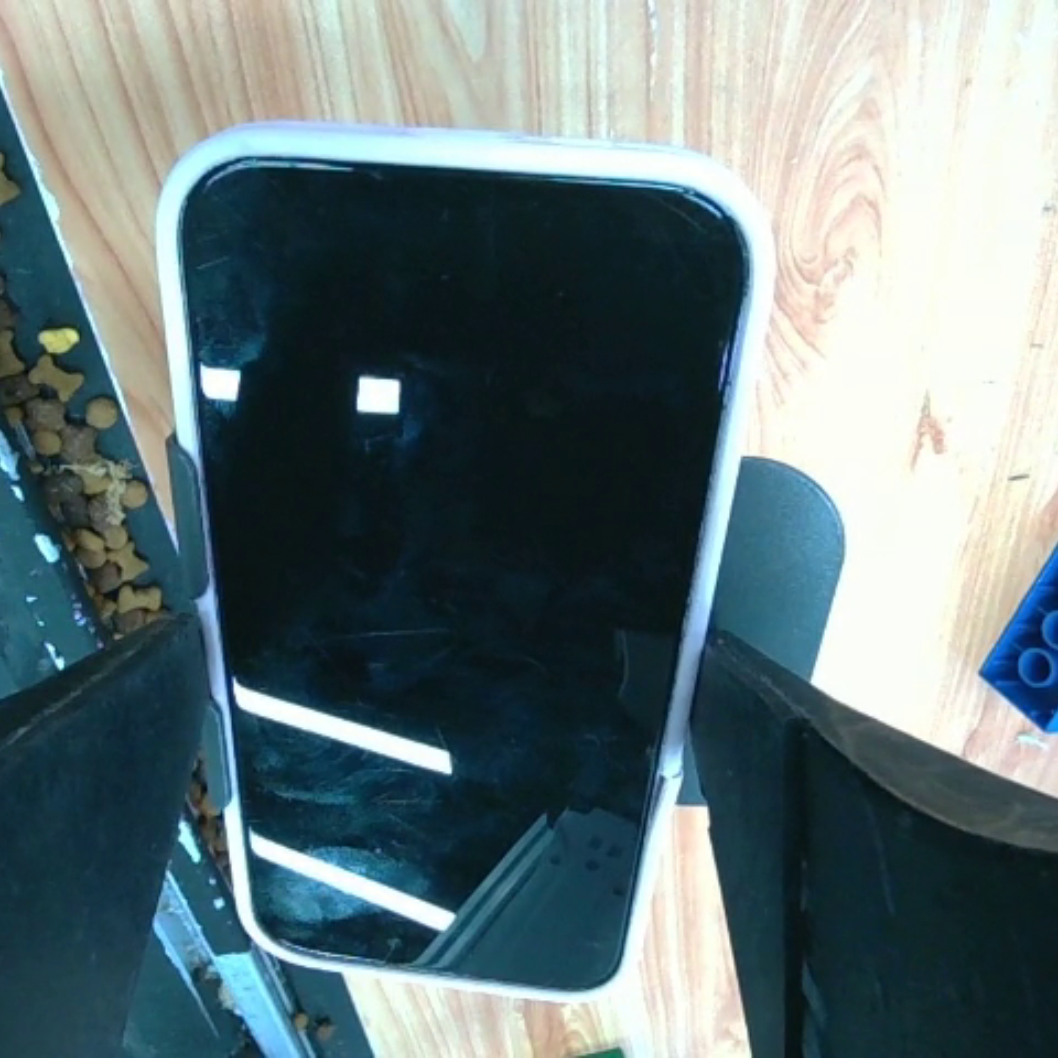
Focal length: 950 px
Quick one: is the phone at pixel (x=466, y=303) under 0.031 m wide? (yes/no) No
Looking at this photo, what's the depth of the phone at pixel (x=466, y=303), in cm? 11.3 cm from the camera.
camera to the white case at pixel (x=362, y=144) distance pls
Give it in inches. Looks like 4.2 in.
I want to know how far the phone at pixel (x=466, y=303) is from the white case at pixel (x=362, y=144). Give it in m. 0.021 m or so.
